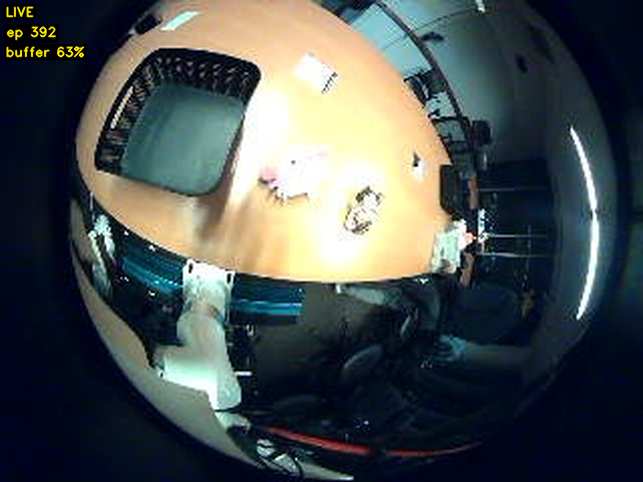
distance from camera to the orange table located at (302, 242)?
The camera is 423 millimeters from the orange table located at (302, 242).

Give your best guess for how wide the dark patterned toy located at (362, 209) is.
82 millimeters, roughly.

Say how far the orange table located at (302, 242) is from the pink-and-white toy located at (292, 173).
They're about 204 millimeters apart.

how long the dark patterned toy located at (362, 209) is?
Around 163 millimeters, longest side.

